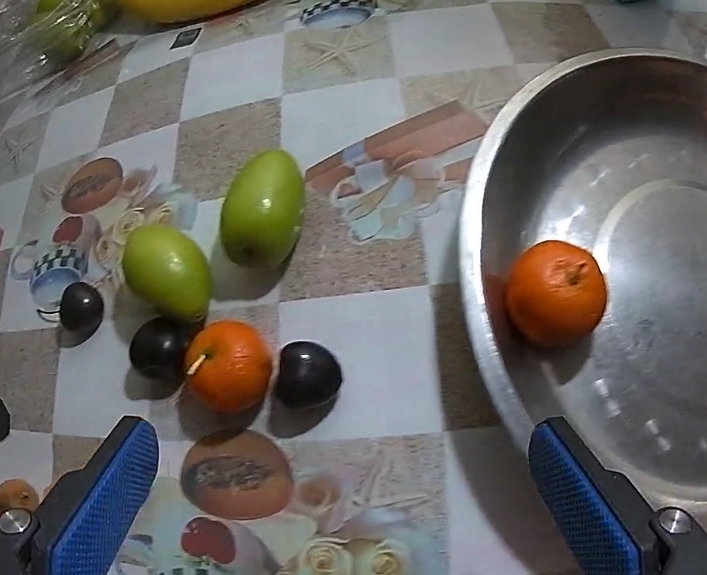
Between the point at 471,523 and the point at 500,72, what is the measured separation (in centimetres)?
22.1

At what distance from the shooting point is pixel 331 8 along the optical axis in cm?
27.7

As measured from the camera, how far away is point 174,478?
18.9cm

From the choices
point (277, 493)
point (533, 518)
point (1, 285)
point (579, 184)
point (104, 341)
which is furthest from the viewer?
point (1, 285)

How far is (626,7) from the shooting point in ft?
0.783

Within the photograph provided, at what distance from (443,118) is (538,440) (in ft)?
0.575

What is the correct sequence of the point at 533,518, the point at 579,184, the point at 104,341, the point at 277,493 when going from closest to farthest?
the point at 533,518 → the point at 277,493 → the point at 579,184 → the point at 104,341

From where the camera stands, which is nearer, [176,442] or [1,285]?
[176,442]

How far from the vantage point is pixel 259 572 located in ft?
0.547

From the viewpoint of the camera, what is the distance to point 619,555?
63mm

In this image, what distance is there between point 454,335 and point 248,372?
83 mm

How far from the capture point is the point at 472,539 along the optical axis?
0.518ft

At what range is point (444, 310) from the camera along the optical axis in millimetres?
194

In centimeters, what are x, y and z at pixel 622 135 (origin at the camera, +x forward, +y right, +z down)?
(20.1, 13.5, -7.6)

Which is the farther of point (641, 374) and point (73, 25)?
point (73, 25)

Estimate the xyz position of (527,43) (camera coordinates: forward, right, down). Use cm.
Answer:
(23.6, 10.2, -14.1)

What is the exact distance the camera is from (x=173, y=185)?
0.249m

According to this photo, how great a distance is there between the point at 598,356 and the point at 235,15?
0.321 m

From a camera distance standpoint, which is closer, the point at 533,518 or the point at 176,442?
the point at 533,518

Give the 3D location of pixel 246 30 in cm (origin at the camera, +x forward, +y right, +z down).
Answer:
(28.4, -7.2, -17.5)

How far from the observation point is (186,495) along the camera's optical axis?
18.5cm

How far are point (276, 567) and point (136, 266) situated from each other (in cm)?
14.0

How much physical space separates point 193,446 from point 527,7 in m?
0.311
